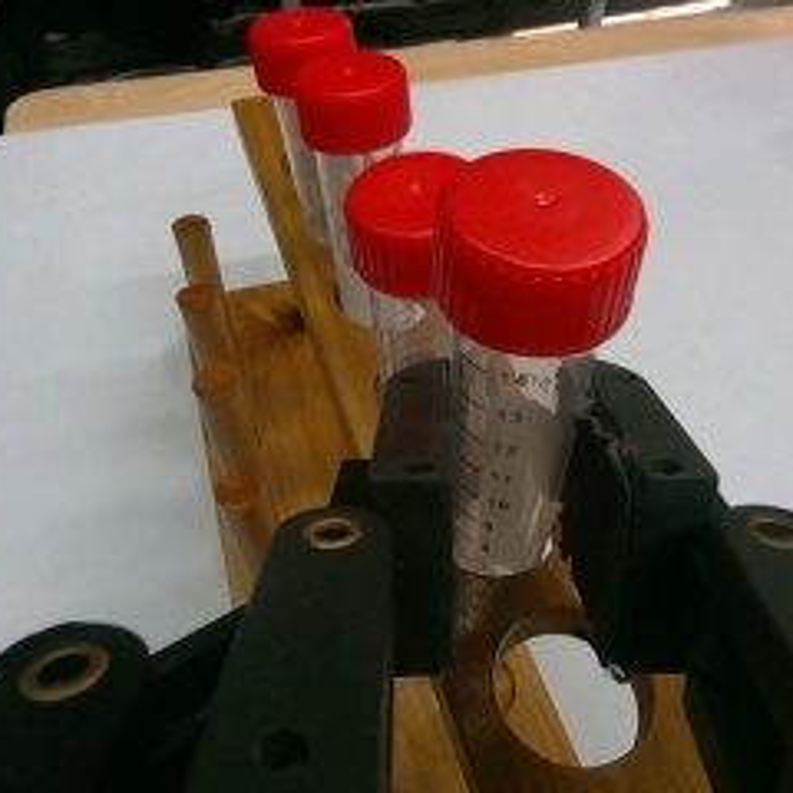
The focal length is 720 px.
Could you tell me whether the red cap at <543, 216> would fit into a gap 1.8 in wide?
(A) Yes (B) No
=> (A)
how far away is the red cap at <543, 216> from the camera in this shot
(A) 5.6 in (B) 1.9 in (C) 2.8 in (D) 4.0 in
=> (C)
